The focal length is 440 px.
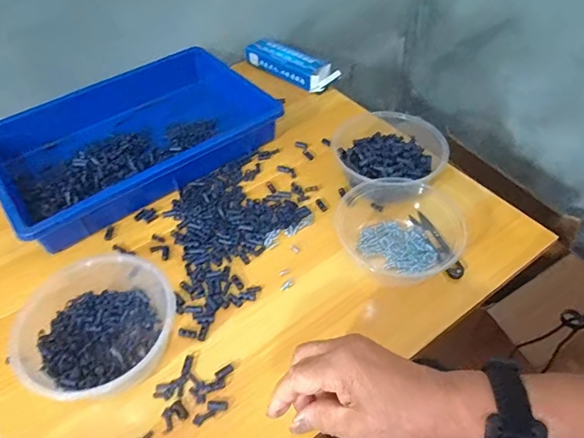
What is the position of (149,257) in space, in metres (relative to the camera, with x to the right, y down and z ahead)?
(-0.168, 0.045, 0.522)

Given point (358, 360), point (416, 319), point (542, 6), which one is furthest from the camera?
point (542, 6)

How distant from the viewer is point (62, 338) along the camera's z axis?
1.422ft

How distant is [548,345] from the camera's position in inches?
30.55

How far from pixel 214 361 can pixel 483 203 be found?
376mm

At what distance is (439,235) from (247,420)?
303mm

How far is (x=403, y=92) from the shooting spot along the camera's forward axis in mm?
1121

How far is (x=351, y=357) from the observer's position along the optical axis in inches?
12.11

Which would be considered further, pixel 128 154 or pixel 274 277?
pixel 128 154

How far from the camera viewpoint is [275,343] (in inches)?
17.75

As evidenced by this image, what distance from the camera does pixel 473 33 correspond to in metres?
0.928

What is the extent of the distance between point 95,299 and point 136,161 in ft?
0.753

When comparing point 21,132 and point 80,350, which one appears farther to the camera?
point 21,132

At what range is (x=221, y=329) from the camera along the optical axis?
46.0 centimetres

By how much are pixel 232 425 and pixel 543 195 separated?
88.1cm

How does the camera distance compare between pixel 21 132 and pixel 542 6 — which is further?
pixel 542 6

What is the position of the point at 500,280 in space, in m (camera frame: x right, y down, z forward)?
(0.237, 0.070, 0.503)

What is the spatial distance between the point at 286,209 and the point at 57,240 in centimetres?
27.2

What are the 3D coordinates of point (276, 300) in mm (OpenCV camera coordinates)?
(-17, 89, 483)

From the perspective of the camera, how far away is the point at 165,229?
1.820 ft

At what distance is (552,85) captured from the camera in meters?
0.876

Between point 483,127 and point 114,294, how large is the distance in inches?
34.97

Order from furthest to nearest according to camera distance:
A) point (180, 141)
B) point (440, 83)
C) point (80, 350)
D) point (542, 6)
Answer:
point (440, 83) → point (542, 6) → point (180, 141) → point (80, 350)
